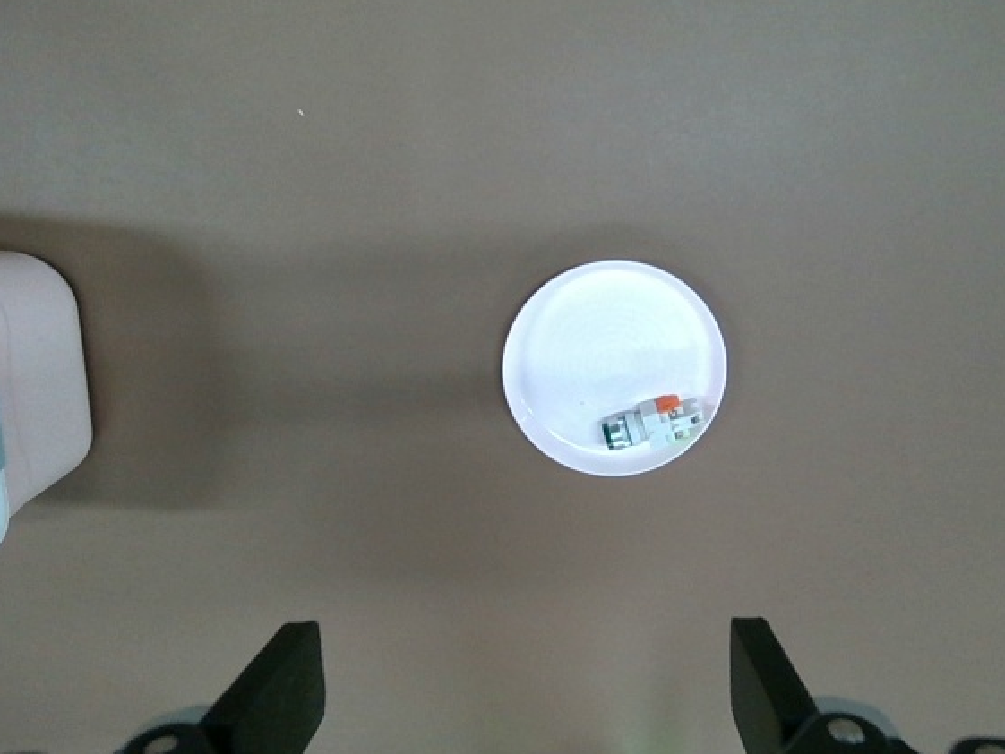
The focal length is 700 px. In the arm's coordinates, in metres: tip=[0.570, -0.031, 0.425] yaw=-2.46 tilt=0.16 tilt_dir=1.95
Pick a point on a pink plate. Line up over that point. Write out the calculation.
Pink plate: pixel (586, 344)
Going straight down, the gripper lands at: (578, 315)
Error right in the picture ≈ 0.008 m
Error up in the picture ≈ -0.026 m
Picture right, in the arm's axes = (cos(yaw), sin(yaw)) = (cos(-2.46), sin(-2.46)) = (-0.777, -0.630)
Picture up, in the arm's axes = (-sin(yaw), cos(yaw)) = (0.630, -0.777)
Move = error right × picture right + error up × picture up = 0.008 × (-0.777, -0.630) + (-0.026) × (0.630, -0.777) = (-0.023, 0.015) m
Goal = tip + move = (0.570, -0.031) + (-0.023, 0.015) = (0.547, -0.016) m
Distance to move = √((-0.023)² + 0.015²) = 0.027 m
Lined up to begin with (within 0.02 m)? 0.027 ≥ 0.02, so no
